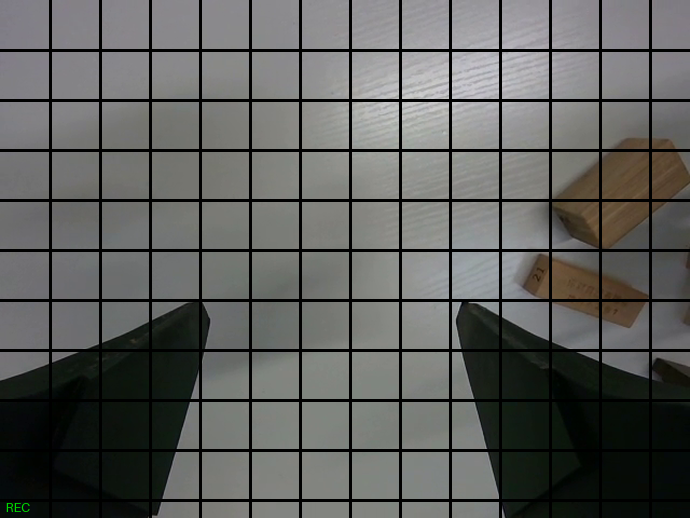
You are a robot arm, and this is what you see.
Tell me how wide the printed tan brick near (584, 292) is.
1.1 inches.
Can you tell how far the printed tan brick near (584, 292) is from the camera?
10.1 inches.
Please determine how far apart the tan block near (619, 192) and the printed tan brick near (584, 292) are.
2.6 inches.
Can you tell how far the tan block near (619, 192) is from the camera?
8.8 inches.
